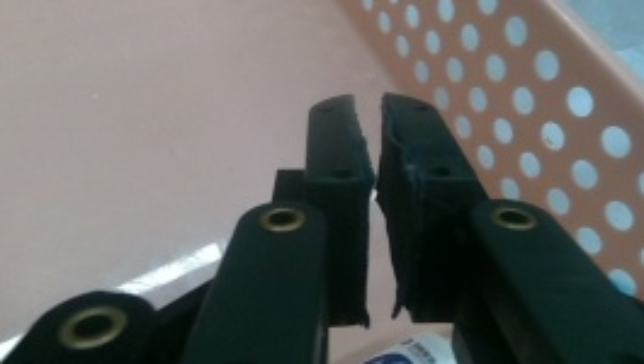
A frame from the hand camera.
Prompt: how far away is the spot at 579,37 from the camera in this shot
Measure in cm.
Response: Around 13.9 centimeters.

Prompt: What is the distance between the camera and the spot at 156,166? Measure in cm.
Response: Close to 19.9 centimeters.

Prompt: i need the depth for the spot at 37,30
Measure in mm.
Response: It's roughly 231 millimeters from the lens.

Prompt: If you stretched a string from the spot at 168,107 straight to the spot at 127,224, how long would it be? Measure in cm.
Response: Approximately 5.3 centimeters.

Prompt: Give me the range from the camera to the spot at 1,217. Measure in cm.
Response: Somewhere near 18.4 centimeters.

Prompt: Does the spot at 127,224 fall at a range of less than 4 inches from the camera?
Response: No.

